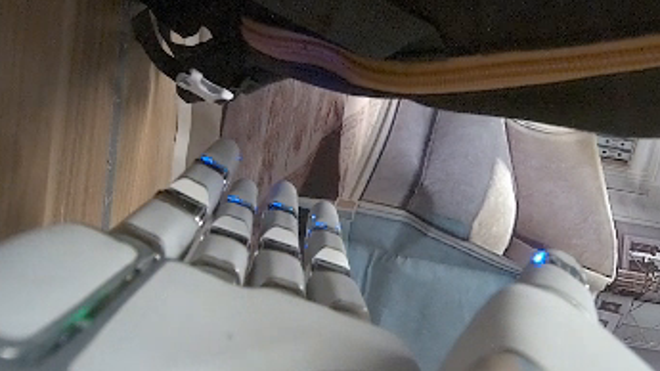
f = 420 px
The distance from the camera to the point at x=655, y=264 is 57.0 cm.
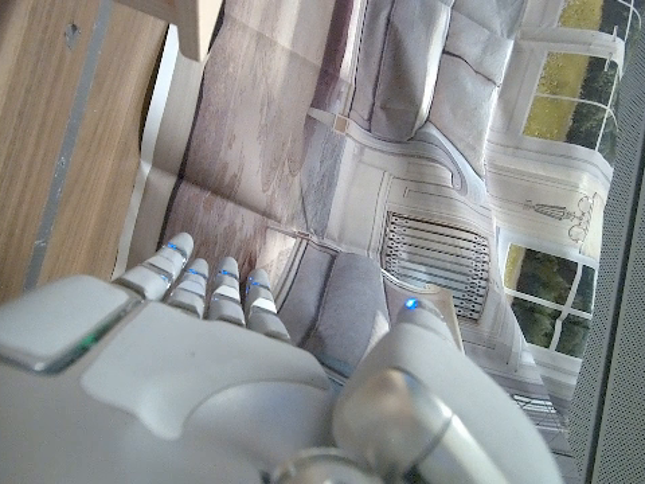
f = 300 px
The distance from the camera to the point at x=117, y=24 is 24.9 cm.
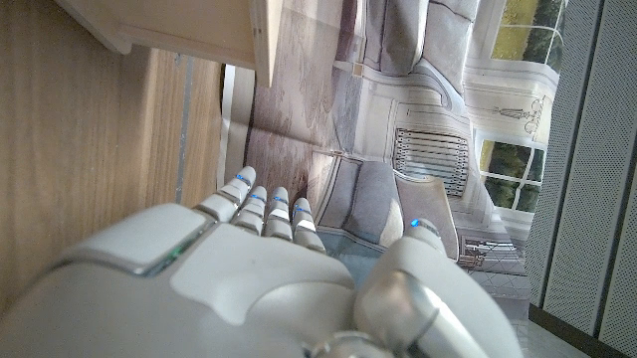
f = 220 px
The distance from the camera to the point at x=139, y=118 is 19.3 cm.
